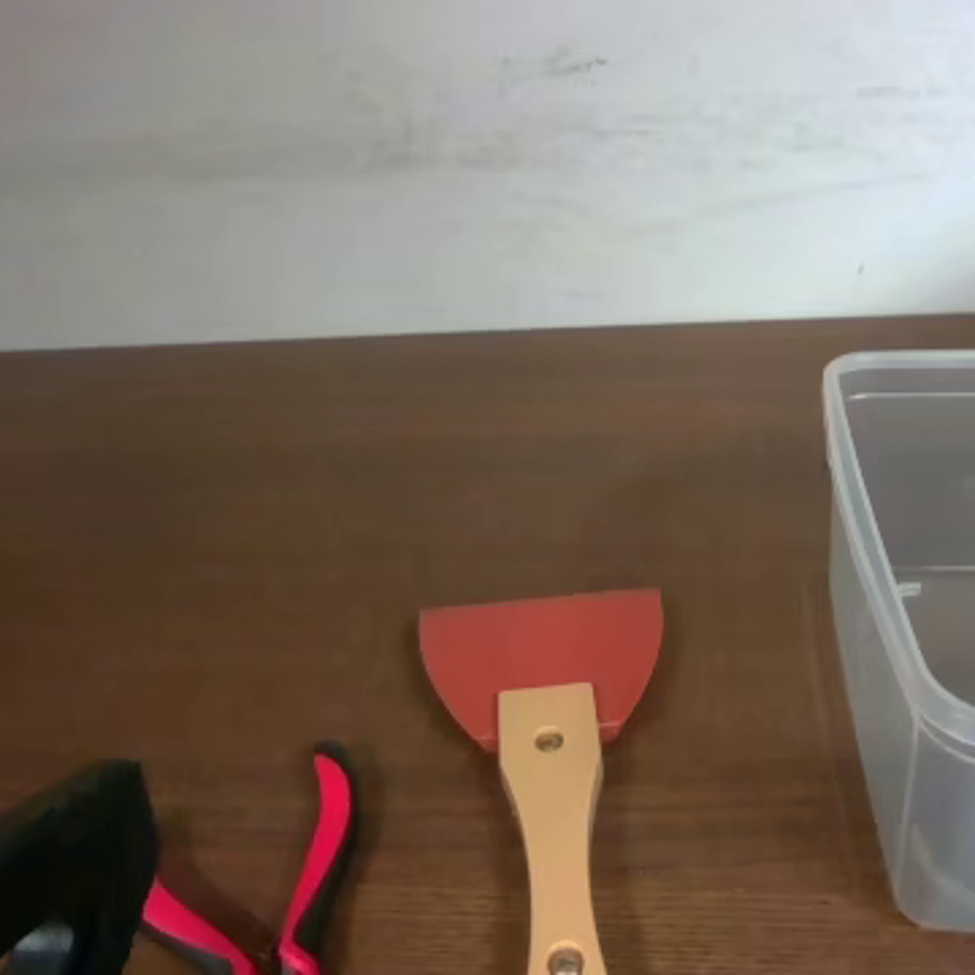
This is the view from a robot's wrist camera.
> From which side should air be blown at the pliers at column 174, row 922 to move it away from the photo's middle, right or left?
Right.
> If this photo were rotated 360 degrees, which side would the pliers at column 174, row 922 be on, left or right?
Left.
